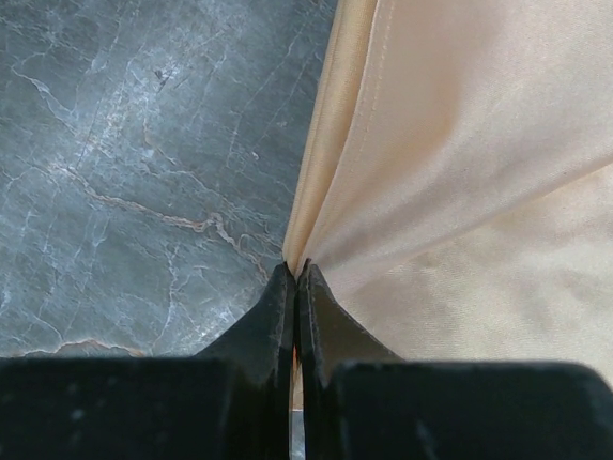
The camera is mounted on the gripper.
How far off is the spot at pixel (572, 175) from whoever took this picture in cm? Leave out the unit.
17.2
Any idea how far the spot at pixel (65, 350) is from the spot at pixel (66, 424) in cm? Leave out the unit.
18.2
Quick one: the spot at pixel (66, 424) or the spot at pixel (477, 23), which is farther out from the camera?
spot at pixel (477, 23)
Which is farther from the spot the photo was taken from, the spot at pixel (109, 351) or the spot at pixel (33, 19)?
spot at pixel (109, 351)
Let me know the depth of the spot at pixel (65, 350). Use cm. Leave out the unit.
19.0
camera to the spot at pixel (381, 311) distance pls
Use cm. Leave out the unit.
18.8
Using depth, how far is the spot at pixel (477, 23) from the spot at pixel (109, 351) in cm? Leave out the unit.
18.9
